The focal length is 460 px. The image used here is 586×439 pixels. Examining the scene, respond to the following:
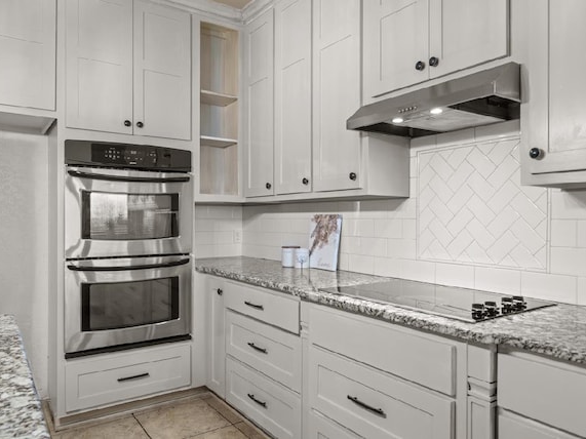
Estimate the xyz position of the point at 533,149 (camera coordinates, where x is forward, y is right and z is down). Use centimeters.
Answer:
(156, 82, -24)

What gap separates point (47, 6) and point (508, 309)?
9.40 ft

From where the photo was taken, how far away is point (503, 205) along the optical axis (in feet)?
6.61

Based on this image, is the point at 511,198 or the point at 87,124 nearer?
the point at 511,198

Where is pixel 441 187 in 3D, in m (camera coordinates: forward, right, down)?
(2.29, 0.74, -0.16)

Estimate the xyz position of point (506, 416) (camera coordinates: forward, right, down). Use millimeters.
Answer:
(1353, 631, 583)

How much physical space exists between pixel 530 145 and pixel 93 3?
2.61 metres

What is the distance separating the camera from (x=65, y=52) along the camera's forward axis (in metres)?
2.75

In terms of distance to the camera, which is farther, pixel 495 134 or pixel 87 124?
pixel 87 124

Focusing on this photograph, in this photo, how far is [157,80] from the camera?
306 cm

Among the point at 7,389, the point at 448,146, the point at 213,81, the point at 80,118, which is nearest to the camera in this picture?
the point at 7,389

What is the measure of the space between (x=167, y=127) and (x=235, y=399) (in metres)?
1.79

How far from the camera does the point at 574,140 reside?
1447mm

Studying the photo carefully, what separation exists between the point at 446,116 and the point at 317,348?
117cm

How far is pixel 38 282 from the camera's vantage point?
3.08 metres

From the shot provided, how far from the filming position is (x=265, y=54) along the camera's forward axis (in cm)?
314

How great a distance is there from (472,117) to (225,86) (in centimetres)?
211

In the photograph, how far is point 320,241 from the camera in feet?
9.76

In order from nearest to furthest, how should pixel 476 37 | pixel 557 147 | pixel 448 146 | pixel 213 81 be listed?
pixel 557 147, pixel 476 37, pixel 448 146, pixel 213 81

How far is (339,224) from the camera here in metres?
2.89

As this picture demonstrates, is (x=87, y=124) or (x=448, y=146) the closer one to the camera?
(x=448, y=146)

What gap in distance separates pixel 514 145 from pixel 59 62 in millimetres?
2505

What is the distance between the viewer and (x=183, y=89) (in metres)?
3.15
